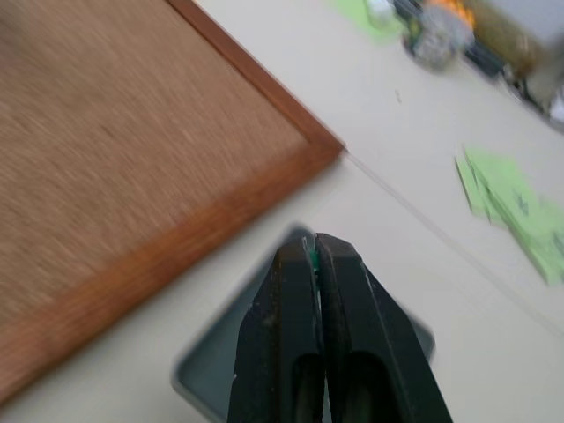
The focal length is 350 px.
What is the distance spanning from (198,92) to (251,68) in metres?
0.051

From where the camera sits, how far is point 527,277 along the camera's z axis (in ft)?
0.826

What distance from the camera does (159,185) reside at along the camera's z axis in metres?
0.158

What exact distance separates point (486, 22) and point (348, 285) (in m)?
0.514

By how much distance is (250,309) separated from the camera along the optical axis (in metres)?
0.072

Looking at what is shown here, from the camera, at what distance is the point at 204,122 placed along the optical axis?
190 millimetres

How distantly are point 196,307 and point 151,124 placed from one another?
9.4 centimetres

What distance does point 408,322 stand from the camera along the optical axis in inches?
2.60

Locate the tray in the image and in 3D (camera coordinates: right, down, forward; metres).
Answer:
(216, 378), at (-0.023, 0.064, 0.133)

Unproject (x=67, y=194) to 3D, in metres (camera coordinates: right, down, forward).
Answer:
(-0.085, -0.007, 0.140)

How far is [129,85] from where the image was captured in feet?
0.600

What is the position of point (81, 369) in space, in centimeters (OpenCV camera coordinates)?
(-6.9, 5.5, 12.1)

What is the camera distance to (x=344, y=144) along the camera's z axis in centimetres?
22.4

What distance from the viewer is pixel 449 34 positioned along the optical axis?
34.9 centimetres

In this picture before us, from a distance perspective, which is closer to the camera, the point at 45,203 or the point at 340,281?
the point at 340,281

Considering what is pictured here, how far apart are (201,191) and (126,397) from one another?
0.089m

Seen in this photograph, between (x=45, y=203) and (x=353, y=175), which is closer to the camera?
(x=45, y=203)

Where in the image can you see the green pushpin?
(312, 256)

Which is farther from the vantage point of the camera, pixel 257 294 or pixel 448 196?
pixel 448 196
